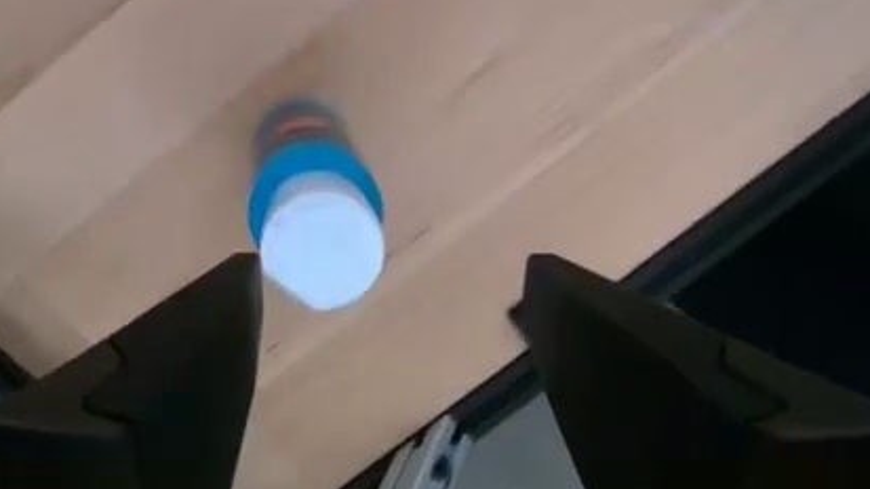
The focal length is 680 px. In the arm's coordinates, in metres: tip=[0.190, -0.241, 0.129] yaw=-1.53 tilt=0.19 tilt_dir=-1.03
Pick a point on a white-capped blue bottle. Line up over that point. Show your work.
White-capped blue bottle: at (314, 207)
Going straight down, the gripper lands at: (356, 215)
Error right in the picture ≈ -0.009 m
Error up in the picture ≈ 0.001 m
Picture right, in the arm's axes = (cos(yaw), sin(yaw)) = (cos(-1.53), sin(-1.53)) = (0.041, -0.999)
Picture up, in the arm's axes = (-sin(yaw), cos(yaw)) = (0.999, 0.041)
Move = error right · picture right + error up · picture up = -0.009 · (0.041, -0.999) + 0.001 · (0.999, 0.041) = (0.001, 0.009) m
Goal = tip + move = (0.190, -0.241) + (0.001, 0.009) = (0.191, -0.232) m
Length of the move = √(0.001² + 0.009²) = 0.009 m
Lined up before the move (within 0.02 m)? 0.009 < 0.02, so yes
